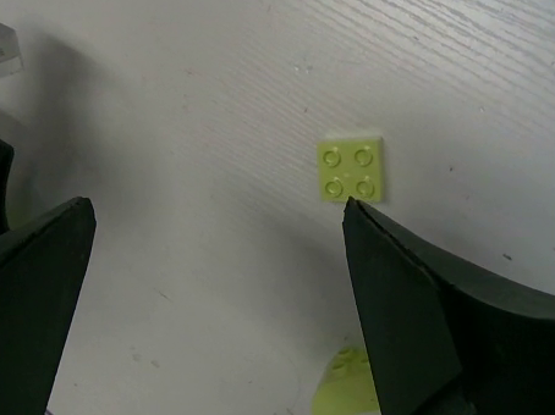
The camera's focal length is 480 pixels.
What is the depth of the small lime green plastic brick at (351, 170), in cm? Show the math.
Physical size ≈ 3.2 cm
Opposite edges: (319, 173), (381, 169)
Size in pixels = √((381 - 319)² + (173 - 169)²) = 62 px
Distance = focal length · physical size / size in pixels = 480 · 3.2 / 62 = 24.8 cm
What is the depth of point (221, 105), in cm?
28.9
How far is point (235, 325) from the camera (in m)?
0.305
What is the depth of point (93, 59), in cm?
32.3
